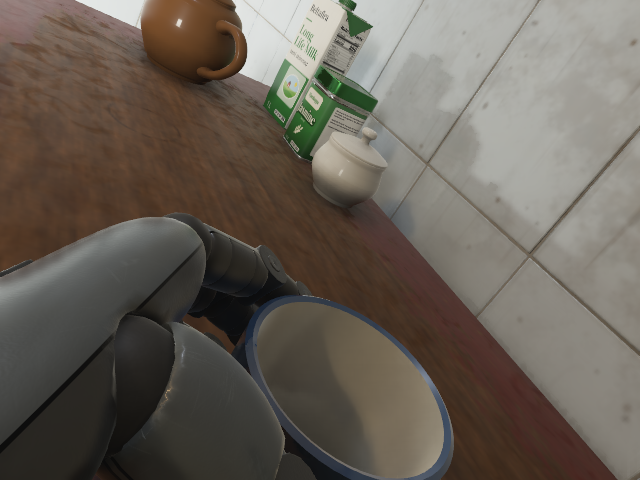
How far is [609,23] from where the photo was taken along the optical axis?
484 mm

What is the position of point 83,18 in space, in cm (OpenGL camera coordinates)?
(-33.8, 31.6, -67.0)

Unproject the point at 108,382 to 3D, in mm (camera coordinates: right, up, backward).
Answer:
(-32, -22, -72)

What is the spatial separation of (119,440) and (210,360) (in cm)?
1.9

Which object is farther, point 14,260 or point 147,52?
point 147,52

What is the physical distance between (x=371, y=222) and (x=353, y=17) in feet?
1.001

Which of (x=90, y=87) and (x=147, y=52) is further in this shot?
(x=147, y=52)

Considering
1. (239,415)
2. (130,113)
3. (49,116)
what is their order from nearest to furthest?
(239,415) → (49,116) → (130,113)

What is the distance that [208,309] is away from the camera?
189 mm

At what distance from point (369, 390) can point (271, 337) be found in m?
0.048

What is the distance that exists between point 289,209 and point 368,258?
3.79 inches

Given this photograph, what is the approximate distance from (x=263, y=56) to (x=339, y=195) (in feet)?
2.394

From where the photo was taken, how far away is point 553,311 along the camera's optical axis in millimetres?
473

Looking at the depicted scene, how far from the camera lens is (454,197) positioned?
601mm

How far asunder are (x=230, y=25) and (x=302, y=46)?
13.5cm

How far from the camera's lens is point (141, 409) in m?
0.078

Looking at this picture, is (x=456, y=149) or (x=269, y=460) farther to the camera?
(x=456, y=149)

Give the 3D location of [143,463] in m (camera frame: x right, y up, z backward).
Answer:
(-0.029, -0.037, -0.078)

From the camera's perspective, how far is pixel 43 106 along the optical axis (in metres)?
0.399

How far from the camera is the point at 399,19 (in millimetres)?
756

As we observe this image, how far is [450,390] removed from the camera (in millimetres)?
359

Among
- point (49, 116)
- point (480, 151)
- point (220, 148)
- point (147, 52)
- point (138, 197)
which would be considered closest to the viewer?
point (138, 197)

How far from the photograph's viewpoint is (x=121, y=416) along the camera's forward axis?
0.076 m
